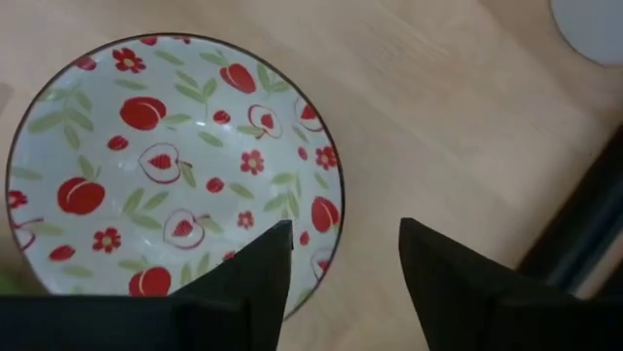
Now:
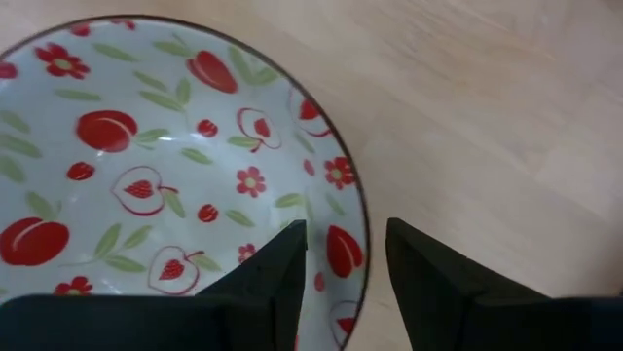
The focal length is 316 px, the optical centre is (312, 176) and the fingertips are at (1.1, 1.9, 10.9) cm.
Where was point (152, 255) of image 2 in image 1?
[167, 216]
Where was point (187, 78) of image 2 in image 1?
[216, 79]
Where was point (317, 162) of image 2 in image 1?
[310, 149]
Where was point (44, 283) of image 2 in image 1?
[86, 229]
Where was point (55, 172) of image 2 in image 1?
[100, 142]
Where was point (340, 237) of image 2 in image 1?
[323, 203]
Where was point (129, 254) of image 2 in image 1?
[150, 214]
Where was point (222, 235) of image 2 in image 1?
[225, 203]
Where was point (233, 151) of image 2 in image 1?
[240, 137]
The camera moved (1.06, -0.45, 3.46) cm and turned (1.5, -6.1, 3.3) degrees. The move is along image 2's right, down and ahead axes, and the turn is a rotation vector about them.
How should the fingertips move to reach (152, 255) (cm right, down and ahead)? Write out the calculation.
In image 1: (167, 216)
Lens distortion: small
With the camera's turn undone = (167, 216) rotated by (-1.5, 6.1, -3.3) degrees = (208, 230)
Parallax in x = 208 - 152 = 56 px
Pixels from centre = 208 - 312 = -104 px
Depth = (focal length * move right - pixels from centre * move ahead) / parallax = (316 * 1.06 - (-104) * 3.46) / 56 = (334.96 - (-359.84)) / 56 = 694.8 / 56 = 12.4 cm
Right of the camera = (x - centre x) * depth / focal length = (152 - 312) * 12.4 / 316 = -6.3 cm
Down from the camera = (y - centre y) * depth / focal length = (255 - 176) * 12.4 / 316 = 3.1 cm
Offset = (right, down, depth) - fingertips = (-6.3, 3.1, 12.4) - (1.1, 1.9, 10.9) = (-7.4, 1.2, 1.5) cm
Between the fingers? no
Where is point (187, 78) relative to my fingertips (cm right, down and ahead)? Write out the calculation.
In image 1: (216, 79)
Lens distortion: small
With the camera's turn undone = (216, 79) rotated by (-1.5, 6.1, -3.3) degrees = (247, 95)
Parallax in x = 247 - 187 = 60 px
Pixels from centre = 247 - 312 = -65 px
Depth = (focal length * move right - pixels from centre * move ahead) / parallax = (316 * 1.06 - (-65) * 3.46) / 60 = (334.96 - (-224.9)) / 60 = 559.86 / 60 = 9.3 cm
Right of the camera = (x - centre x) * depth / focal length = (187 - 312) * 9.3 / 316 = -3.7 cm
Down from the camera = (y - centre y) * depth / focal length = (78 - 176) * 9.3 / 316 = -2.9 cm
Offset = (right, down, depth) - fingertips = (-3.7, -2.9, 9.3) - (1.1, 1.9, 10.9) = (-4.8, -4.8, -1.6) cm
Between the fingers? no
